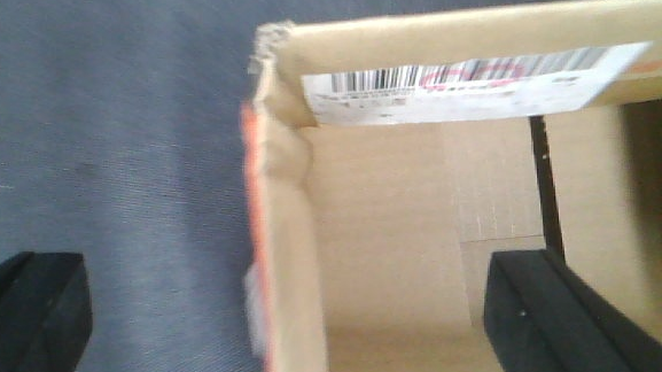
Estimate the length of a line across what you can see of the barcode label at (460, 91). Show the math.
Real size ~ 10.4 cm
Edges: (310, 106), (617, 76)
Apparent size = sqrt((617 - 310)**2 + (106 - 76)**2) = 308 px
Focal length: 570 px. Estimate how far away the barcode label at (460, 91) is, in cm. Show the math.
Distance from the camera = focal length * real size / apparent size = 570 * 10.4 / 308 = 19.2 cm
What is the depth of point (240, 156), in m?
0.30
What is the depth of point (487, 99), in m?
0.21
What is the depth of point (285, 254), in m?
0.15
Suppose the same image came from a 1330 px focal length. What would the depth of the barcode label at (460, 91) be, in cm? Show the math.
Distance from the camera = focal length * real size / apparent size = 1330 * 10.4 / 308 = 44.9 cm
